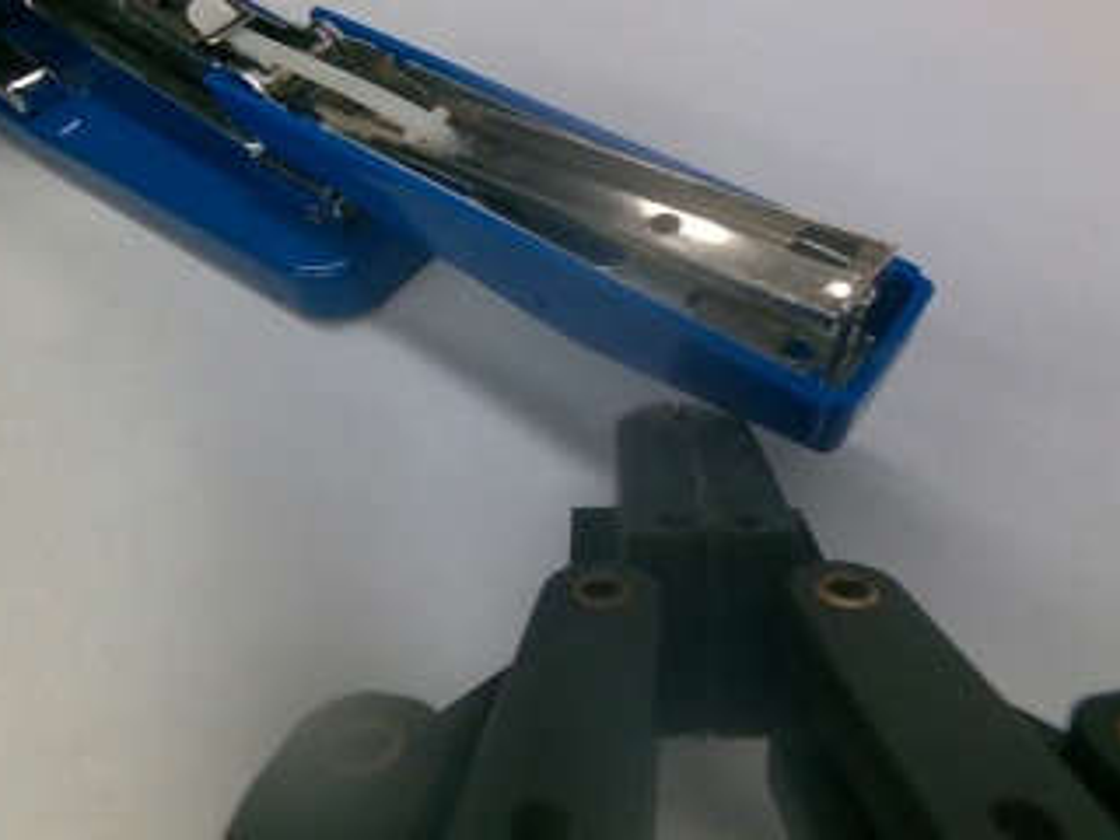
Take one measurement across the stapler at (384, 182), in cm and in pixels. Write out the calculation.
Actual span ≈ 4.7 cm
Opposite edges: (328, 319), (437, 58)
Apparent span = sqrt((437 - 328)^2 + (319 - 58)^2) = 283 px
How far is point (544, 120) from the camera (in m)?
0.11
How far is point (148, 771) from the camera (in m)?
0.10
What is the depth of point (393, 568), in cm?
11.1
